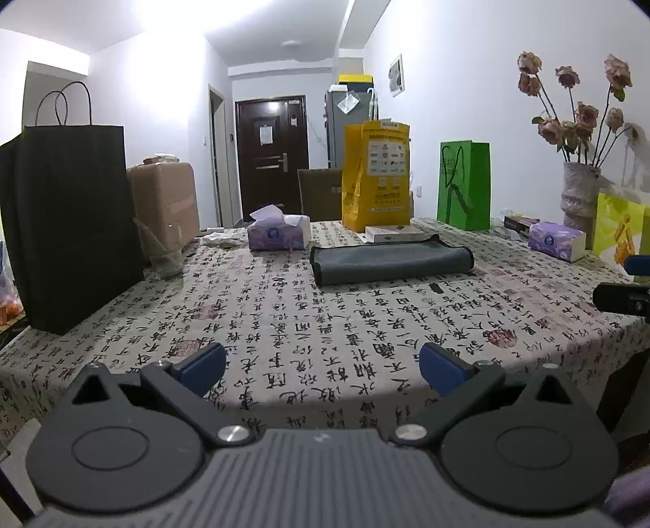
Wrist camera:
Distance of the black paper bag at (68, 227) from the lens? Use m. ~0.351 metres
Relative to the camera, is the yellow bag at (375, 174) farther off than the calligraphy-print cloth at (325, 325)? yes
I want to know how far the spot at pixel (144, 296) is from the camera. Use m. ~0.474 metres
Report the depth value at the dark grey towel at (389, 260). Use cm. ~55.1 centimetres
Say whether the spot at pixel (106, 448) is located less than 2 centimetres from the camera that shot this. no
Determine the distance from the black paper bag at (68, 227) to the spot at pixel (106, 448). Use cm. ~48.3 centimetres
